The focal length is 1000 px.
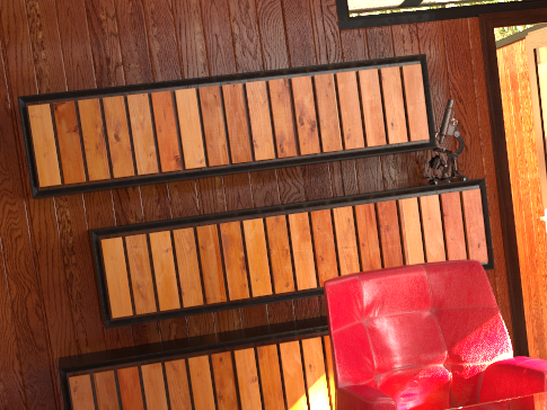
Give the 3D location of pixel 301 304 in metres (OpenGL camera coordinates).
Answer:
(0.12, -0.44, -4.37)

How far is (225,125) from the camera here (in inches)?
158

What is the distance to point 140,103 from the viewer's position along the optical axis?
12.9 feet

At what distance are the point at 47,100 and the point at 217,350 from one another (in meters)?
1.18

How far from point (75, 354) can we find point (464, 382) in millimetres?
1718

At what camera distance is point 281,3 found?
14.3ft

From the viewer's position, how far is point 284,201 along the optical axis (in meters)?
4.36

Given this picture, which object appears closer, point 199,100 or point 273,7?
point 199,100

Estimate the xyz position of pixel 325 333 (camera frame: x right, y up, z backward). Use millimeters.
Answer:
(214, -533, -4097)

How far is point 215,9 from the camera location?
4313 mm

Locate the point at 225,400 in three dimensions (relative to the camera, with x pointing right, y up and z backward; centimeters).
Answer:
(-20, -79, -398)

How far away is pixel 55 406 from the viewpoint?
4153 millimetres

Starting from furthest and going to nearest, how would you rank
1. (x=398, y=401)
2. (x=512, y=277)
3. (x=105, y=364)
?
(x=512, y=277), (x=105, y=364), (x=398, y=401)

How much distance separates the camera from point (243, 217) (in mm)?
4033

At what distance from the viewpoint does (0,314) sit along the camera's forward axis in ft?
13.5

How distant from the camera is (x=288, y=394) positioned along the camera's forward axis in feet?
13.2

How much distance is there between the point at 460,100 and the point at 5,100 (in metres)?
1.98

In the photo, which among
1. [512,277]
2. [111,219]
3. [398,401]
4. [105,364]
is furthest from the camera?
[512,277]

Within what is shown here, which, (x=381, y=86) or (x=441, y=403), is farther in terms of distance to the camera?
(x=381, y=86)

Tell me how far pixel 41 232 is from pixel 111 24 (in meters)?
0.91

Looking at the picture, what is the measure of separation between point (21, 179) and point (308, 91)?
123cm

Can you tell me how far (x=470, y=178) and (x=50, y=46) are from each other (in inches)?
75.6

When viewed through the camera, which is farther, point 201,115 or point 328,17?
point 328,17
